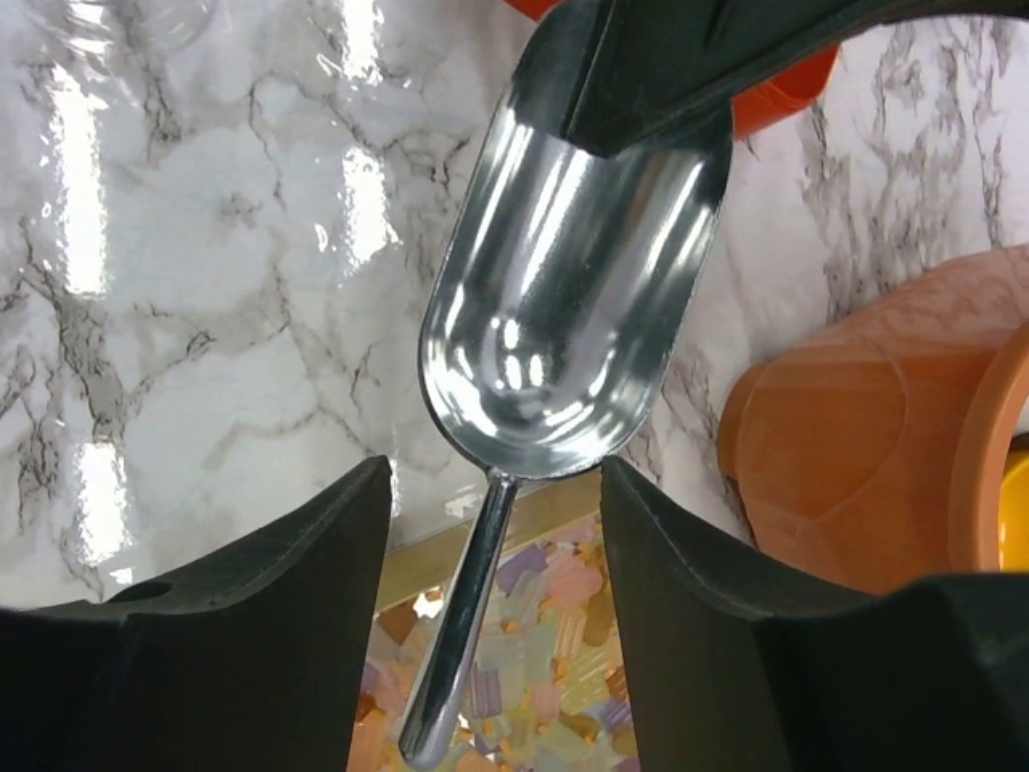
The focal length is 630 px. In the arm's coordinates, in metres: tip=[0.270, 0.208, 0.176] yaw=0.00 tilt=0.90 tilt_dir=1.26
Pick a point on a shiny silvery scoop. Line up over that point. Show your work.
Shiny silvery scoop: pixel (576, 256)
Going straight down, the gripper lands at: (493, 472)
Gap right in the picture ≈ 0.020 m
Gap up in the picture ≈ 0.050 m
Picture right, in the arm's axes = (cos(yaw), sin(yaw)) = (cos(0.00), sin(0.00)) = (1.000, 0.000)
Picture up, in the arm's axes = (-sin(yaw), cos(yaw)) = (0.000, 1.000)
Move = gap right * picture right + gap up * picture up = 0.020 * (1.000, 0.000) + 0.050 * (0.000, 1.000) = (0.020, 0.050) m
New position = tip + move = (0.270, 0.208) + (0.020, 0.050) = (0.290, 0.258) m
Length of the move = sqrt(0.020^2 + 0.050^2) = 0.054 m
Lined up before the move (within 0.02 m)? 0.054 >= 0.02, so no
